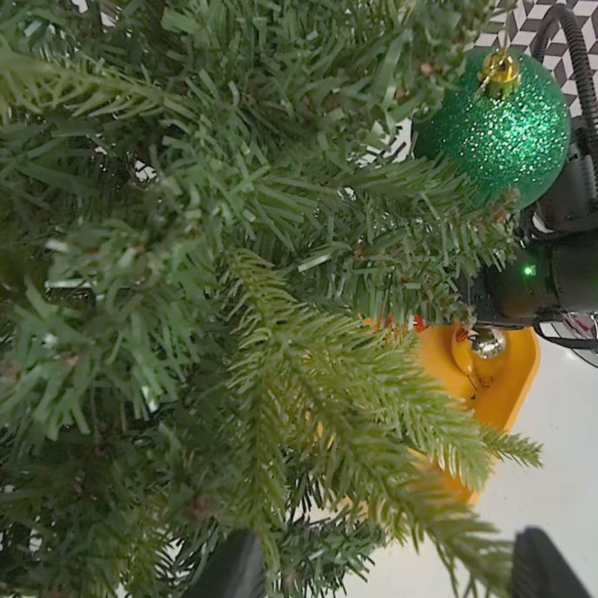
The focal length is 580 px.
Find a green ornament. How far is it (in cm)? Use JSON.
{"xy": [498, 129], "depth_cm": 19.1}
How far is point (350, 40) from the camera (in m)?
0.166
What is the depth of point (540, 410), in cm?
59.0
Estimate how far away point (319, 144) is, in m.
0.149
